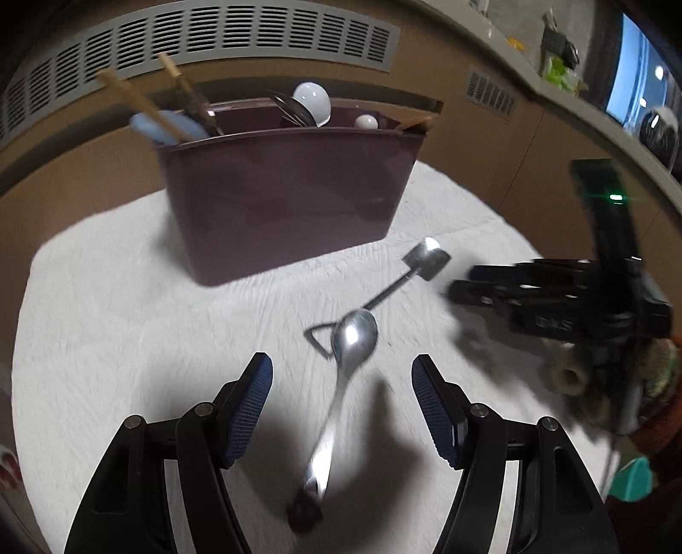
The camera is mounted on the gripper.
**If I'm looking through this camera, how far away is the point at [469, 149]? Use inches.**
20.0 in

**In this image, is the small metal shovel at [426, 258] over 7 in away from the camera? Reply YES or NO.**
YES

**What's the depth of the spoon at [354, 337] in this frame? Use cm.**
16.5 cm

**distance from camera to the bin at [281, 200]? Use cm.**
15.3 cm

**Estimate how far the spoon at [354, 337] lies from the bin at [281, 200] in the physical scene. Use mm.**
97 mm

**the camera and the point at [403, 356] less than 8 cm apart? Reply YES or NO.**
NO

